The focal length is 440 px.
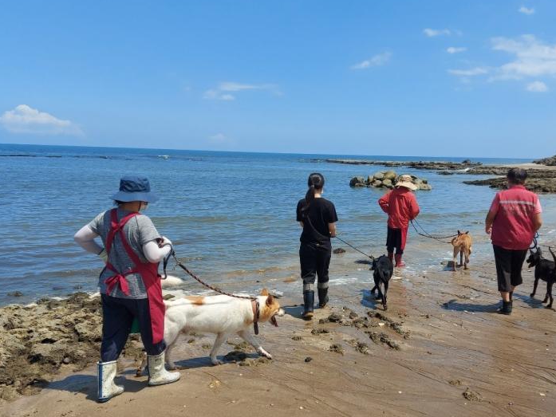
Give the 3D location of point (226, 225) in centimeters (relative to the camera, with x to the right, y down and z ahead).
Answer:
(-180, 62, 1602)

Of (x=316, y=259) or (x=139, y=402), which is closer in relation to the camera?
(x=139, y=402)

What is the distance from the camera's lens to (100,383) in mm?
4106

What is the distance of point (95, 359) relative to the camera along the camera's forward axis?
5.20 metres

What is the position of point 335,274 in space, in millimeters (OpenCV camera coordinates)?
(1233, 1419, 9268)

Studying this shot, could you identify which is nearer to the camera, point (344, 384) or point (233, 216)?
point (344, 384)

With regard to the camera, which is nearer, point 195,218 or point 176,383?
point 176,383

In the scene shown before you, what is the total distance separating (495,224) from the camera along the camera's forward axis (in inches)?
253

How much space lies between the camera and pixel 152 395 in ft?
13.9

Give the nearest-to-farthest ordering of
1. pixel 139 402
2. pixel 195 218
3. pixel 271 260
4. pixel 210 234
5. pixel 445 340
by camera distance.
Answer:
1. pixel 139 402
2. pixel 445 340
3. pixel 271 260
4. pixel 210 234
5. pixel 195 218

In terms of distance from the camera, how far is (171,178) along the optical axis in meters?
45.6

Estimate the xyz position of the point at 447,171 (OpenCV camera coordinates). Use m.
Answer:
(23.27, -4.99, 58.69)

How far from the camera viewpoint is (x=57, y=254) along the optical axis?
429 inches

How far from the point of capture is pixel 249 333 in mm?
5101

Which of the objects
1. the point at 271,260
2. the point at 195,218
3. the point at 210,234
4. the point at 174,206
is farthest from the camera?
the point at 174,206

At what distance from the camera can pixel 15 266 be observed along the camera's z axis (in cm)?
975

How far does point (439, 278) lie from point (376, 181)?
30.9 metres

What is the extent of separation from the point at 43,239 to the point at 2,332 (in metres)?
7.81

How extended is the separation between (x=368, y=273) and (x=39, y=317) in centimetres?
608

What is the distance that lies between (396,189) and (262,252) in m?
4.34

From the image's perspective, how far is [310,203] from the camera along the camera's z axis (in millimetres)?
6392

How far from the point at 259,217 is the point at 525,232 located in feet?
42.3

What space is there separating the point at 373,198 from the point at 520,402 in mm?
25057
